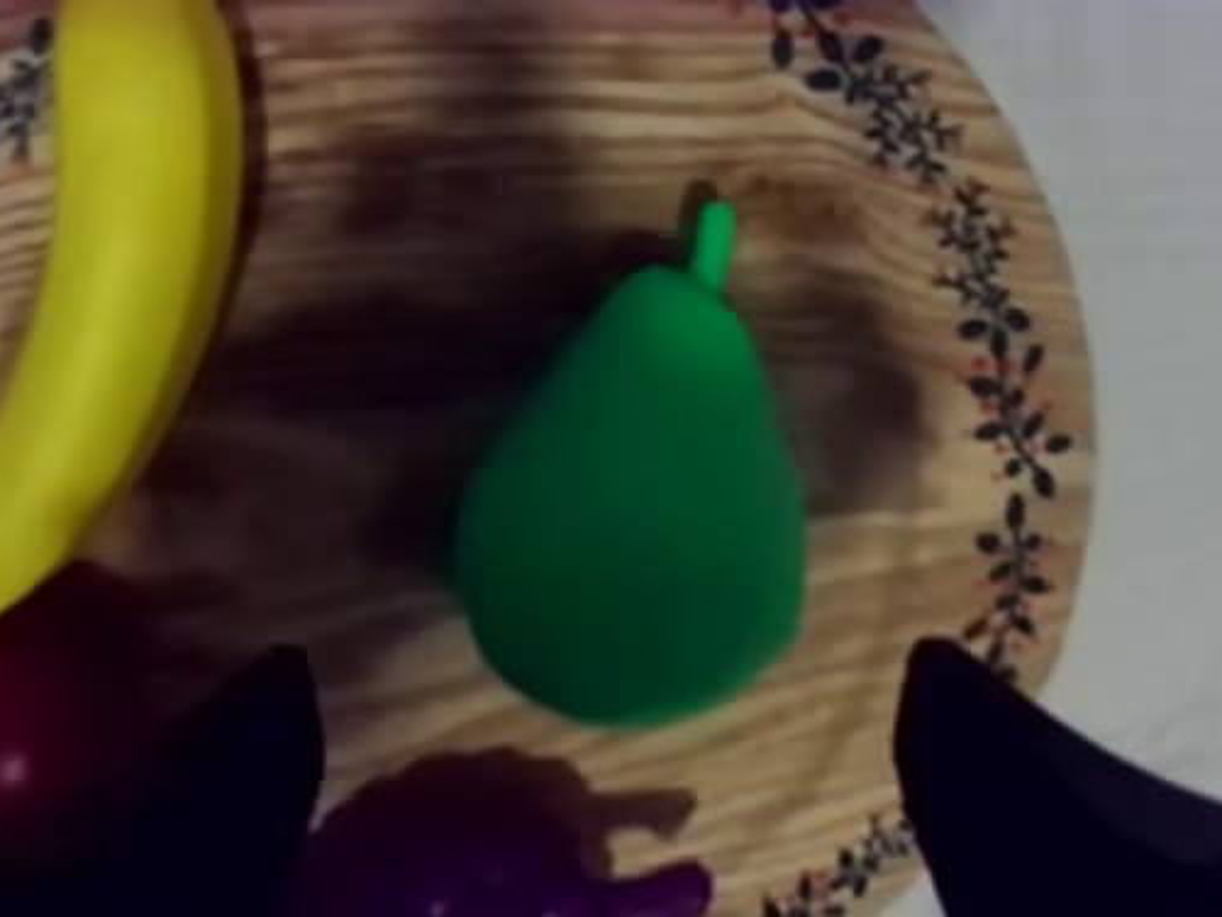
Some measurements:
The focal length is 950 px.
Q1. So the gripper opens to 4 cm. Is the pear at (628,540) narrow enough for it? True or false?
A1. False.

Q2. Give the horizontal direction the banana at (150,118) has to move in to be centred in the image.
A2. right

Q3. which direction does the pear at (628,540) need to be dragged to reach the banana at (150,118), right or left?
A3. left

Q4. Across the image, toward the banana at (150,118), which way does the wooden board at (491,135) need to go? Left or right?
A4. left

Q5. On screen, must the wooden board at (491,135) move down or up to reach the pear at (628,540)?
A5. down

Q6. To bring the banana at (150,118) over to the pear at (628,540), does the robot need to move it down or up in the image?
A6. down

